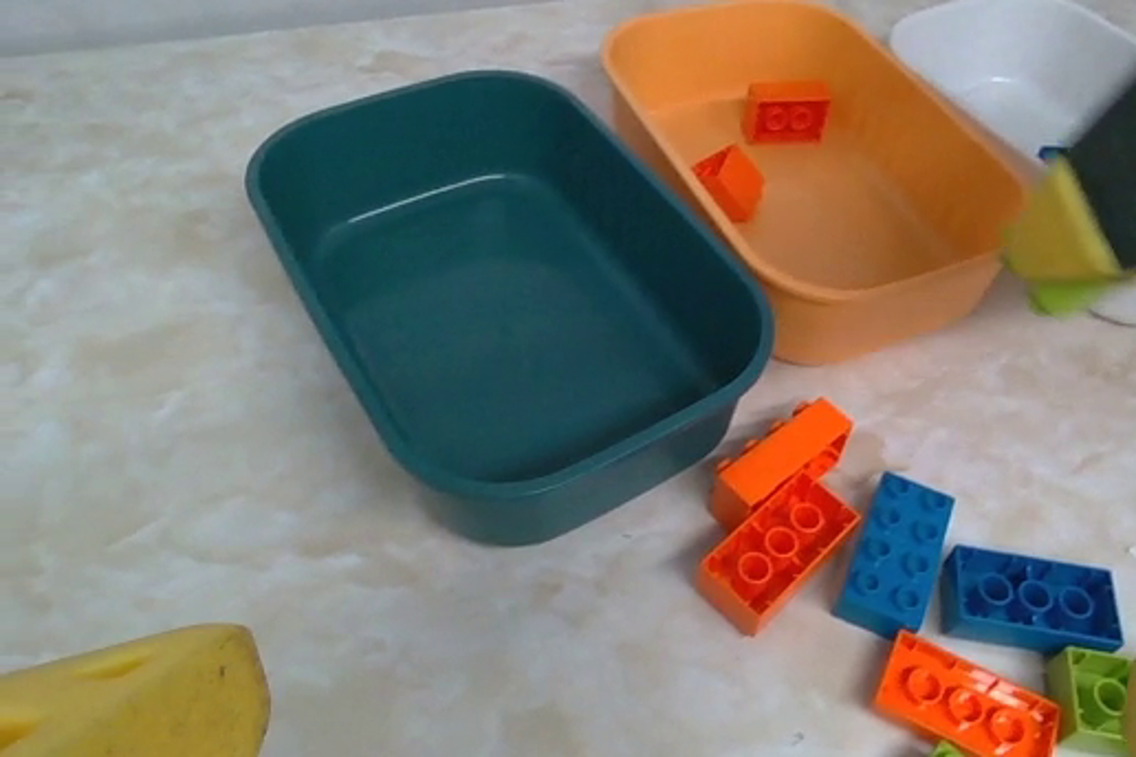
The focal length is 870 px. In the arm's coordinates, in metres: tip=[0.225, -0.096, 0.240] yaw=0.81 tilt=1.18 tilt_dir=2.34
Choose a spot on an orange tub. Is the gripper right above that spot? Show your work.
Orange tub: pixel (936, 276)
Going straight down, the gripper lands: below the picture
Gap right in the picture ≈ 0.124 m
Gap up in the picture ≈ 0.247 m
Picture right, in the arm's axes = (cos(yaw), sin(yaw)) = (cos(0.81), sin(0.81)) = (0.689, 0.724)
Picture up, in the arm's axes = (-sin(yaw), cos(yaw)) = (-0.724, 0.689)
Move = gap right × picture right + gap up × picture up = 0.124 × (0.689, 0.724) + 0.247 × (-0.724, 0.689) = (-0.093, 0.260) m
New position = tip + move = (0.225, -0.096) + (-0.093, 0.260) = (0.132, 0.164) m
Length of the move = √((-0.093)² + 0.260²) = 0.276 m
Lined up (within 0.02 m)? 0.276 ≥ 0.02, so no
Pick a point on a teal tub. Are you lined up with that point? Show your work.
Teal tub: pixel (311, 188)
Going straight down, the gripper lands: below the picture
Gap right in the picture ≈ -0.171 m
Gap up in the picture ≈ 0.306 m
Picture right, in the arm's axes = (cos(yaw), sin(yaw)) = (cos(0.81), sin(0.81)) = (0.689, 0.724)
Picture up, in the arm's axes = (-sin(yaw), cos(yaw)) = (-0.724, 0.689)
Move = gap right × picture right + gap up × picture up = -0.171 × (0.689, 0.724) + 0.306 × (-0.724, 0.689) = (-0.339, 0.087) m
New position = tip + move = (0.225, -0.096) + (-0.339, 0.087) = (-0.114, -0.009) m
Length of the move = √((-0.339)² + 0.087²) = 0.350 m
Lined up (within 0.02 m)? 0.350 ≥ 0.02, so no
